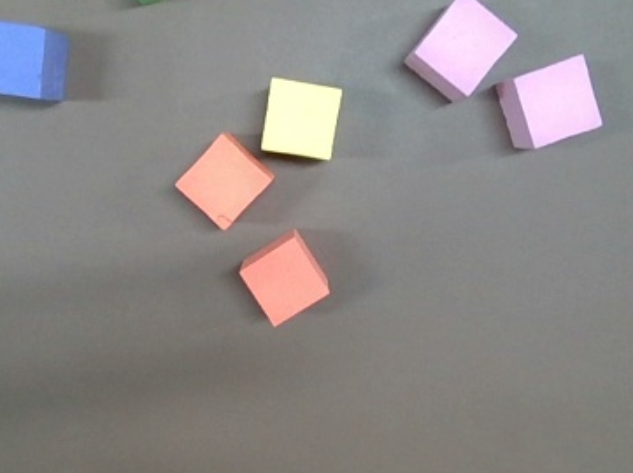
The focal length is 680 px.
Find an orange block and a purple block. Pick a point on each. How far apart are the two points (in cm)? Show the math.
Orange block: pixel (281, 275), depth ≈ 59.9 cm
Purple block: pixel (469, 39), depth ≈ 55.2 cm
Difference in the image plane ≈ 24.6 cm
Depth difference = 59.9 - 55.2 = 4.7 cm
Total distance = √(difference in the image plane² + depth difference²) = √(24.6² + 4.7²) = 25.0 cm
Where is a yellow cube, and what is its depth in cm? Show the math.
Location: (300, 120)
Edge pixels: (296, 154), (307, 83)
Apparent size = √((307 - 296)² + (154 - 83)²) = 72 px
Real size ≈ 5.9 cm
Depth = focal length × real size / apparent size = 680 × 5.9 / 72 = 55.7 cm
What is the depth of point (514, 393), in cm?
67.3
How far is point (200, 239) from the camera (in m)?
0.661
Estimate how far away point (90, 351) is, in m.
0.689
